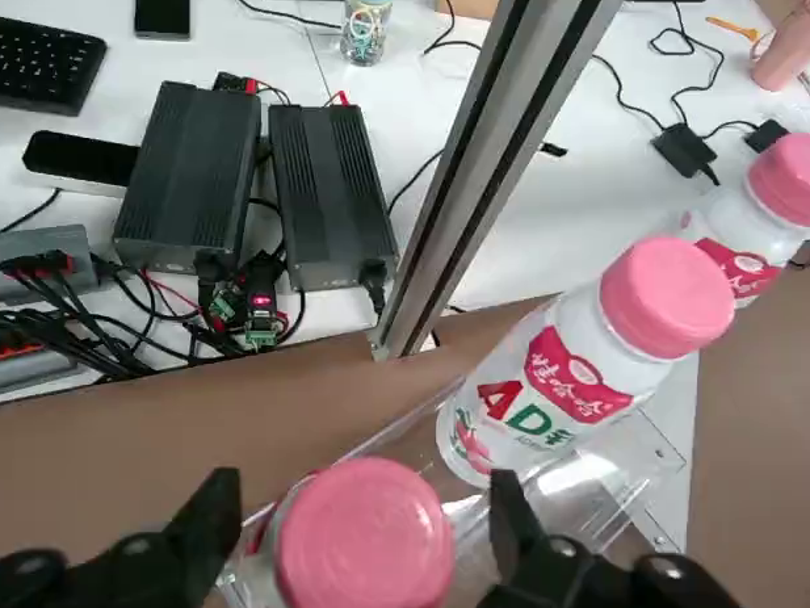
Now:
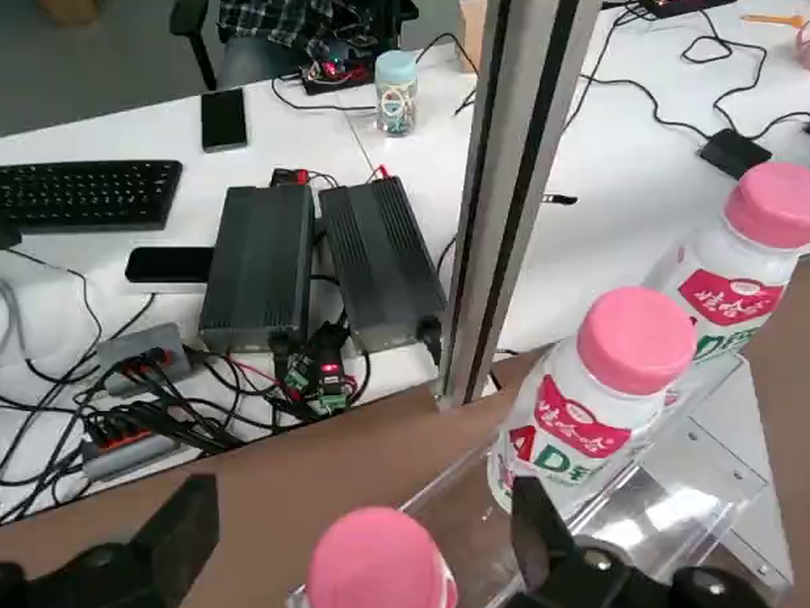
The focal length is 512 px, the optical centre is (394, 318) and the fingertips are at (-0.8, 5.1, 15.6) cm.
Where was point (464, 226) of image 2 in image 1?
[445, 164]
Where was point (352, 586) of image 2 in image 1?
[343, 553]
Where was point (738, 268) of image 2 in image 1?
[747, 241]
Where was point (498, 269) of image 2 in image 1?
[476, 213]
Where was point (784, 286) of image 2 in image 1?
[780, 269]
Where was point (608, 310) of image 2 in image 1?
[647, 259]
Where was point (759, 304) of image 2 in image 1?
[755, 283]
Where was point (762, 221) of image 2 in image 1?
[789, 191]
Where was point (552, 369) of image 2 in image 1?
[556, 321]
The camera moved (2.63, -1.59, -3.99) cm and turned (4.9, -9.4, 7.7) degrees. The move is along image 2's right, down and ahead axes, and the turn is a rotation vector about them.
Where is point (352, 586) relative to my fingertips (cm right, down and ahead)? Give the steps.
In image 1: (343, 553)
Lens distortion: small
Without the rotation = (343, 553) rotated by (-4.9, 9.4, -7.7) degrees = (463, 608)
Disparity in x = 463 - 352 = 111 px
Pixels from centre = 463 - 394 = 69 px
Depth = (focal length * move right - pixels from centre * move ahead) / disparity = (512 * 2.63 - 69 * (-3.99)) / 111 = (1346.56 - (-275.31)) / 111 = 1621.87 / 111 = 14.6 cm
Right of the camera = (x - centre x) * depth / focal length = (352 - 394) * 14.6 / 512 = -1.2 cm
Down from the camera = (y - centre y) * depth / focal length = (586 - 318) * 14.6 / 512 = 7.6 cm
From the fingertips = (right, down, depth) - fingertips = (-1.2, 7.6, 14.6) - (-0.8, 5.1, 15.6) = (-0.4, 2.5, -1.0) cm
Would the fingertips close on that exact spot? no
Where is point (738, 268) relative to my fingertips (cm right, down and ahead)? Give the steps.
In image 1: (747, 241)
Lens distortion: small
Without the rotation = (747, 241) rotated by (-4.9, 9.4, -7.7) degrees = (868, 219)
Disparity in x = 868 - 738 = 130 px
Pixels from centre = 868 - 394 = 474 px
Depth = (focal length * move right - pixels from centre * move ahead) / disparity = (512 * 2.63 - 474 * (-3.99)) / 130 = (1346.56 - (-1891.26)) / 130 = 3237.82 / 130 = 24.9 cm
Right of the camera ≈ 16.9 cm
Down from the camera ≈ -2.5 cm
From the fingertips = (right, down, depth) - fingertips = (16.9, -2.5, 24.9) - (-0.8, 5.1, 15.6) = (17.7, -7.6, 9.3) cm
Would the fingertips close on that exact spot? no
